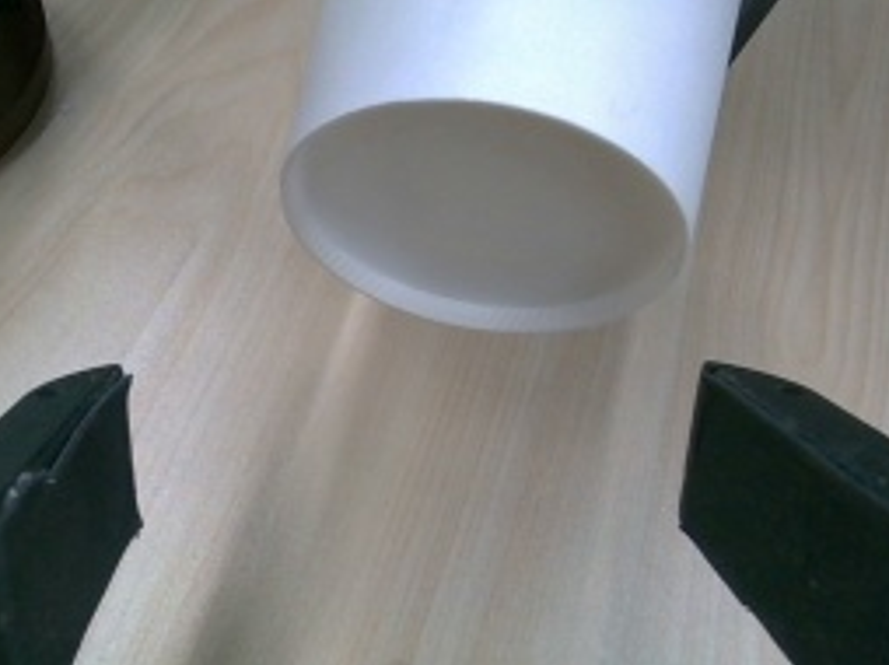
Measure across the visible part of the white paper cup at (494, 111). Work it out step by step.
Physical size ≈ 4.8 cm
Edge pixels: (309, 75), (707, 153)
Size in the image = √((707 − 309)² + (153 − 75)²) = 406 px
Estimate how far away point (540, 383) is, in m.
0.185
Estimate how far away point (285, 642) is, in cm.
15.0
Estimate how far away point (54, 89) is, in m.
0.203
